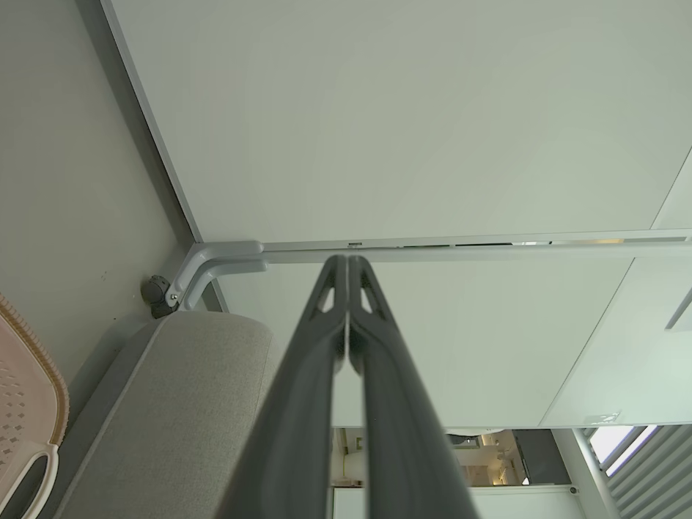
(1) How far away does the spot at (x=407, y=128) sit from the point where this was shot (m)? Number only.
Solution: 0.732
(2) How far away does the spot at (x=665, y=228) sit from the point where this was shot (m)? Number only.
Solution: 0.869
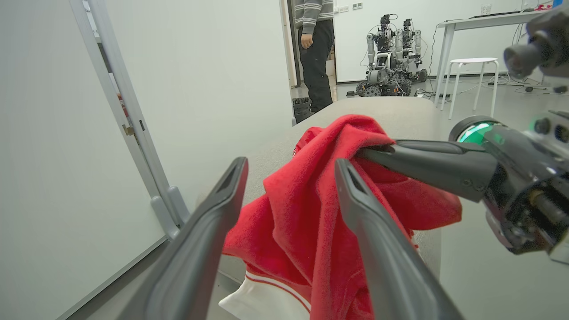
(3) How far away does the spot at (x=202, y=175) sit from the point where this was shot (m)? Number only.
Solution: 0.926
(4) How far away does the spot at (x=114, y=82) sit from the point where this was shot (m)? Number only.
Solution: 0.628
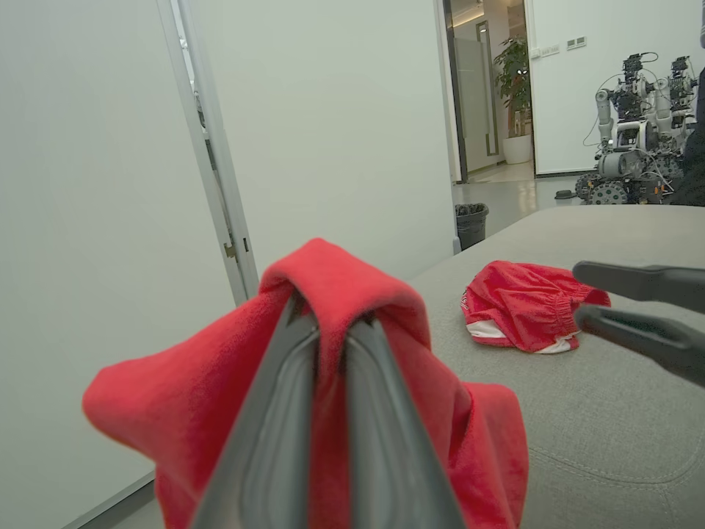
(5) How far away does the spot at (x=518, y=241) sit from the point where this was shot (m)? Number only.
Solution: 0.916
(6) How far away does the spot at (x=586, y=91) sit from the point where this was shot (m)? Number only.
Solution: 3.148
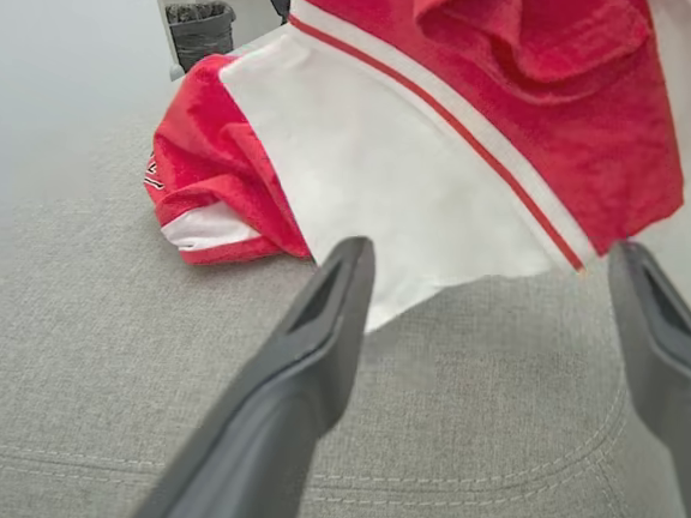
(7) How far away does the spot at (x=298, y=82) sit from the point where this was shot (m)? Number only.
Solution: 0.243
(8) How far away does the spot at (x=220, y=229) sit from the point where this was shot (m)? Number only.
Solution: 0.337
